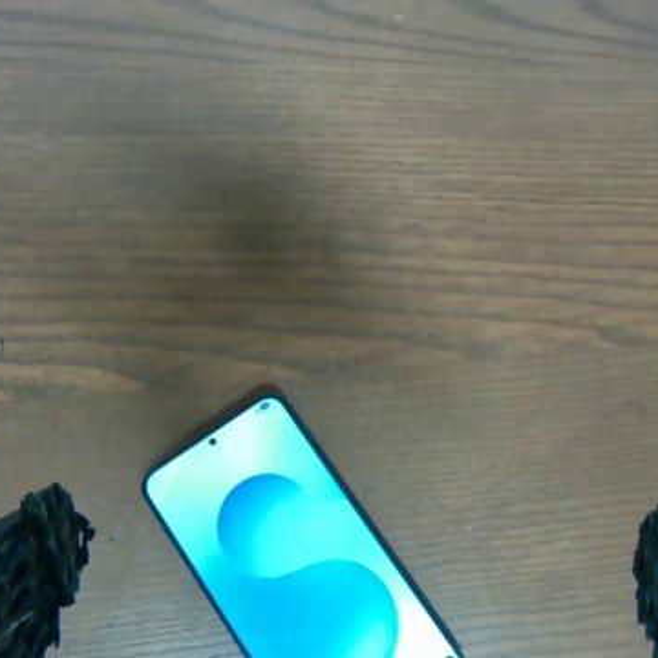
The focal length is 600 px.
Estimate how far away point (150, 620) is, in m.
0.253
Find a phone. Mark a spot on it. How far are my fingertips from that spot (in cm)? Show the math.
Where the fingertips would meet: at (353, 539), depth: about 9.5 cm
Phone: at (304, 578), depth: about 26.0 cm
Ahead = object depth - fingertip depth = 26.0 - 9.5 = 16.5 cm
Right of the fingertips: about -2.3 cm
Down from the fingertips: about 7.6 cm
Total distance = sqrt(ahead^2 + right^2 + down^2) = sqrt(16.5^2 + (-2.3)^2 + 7.6^2) = 18.3 cm
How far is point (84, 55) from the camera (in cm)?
33.3
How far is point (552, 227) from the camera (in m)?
0.346
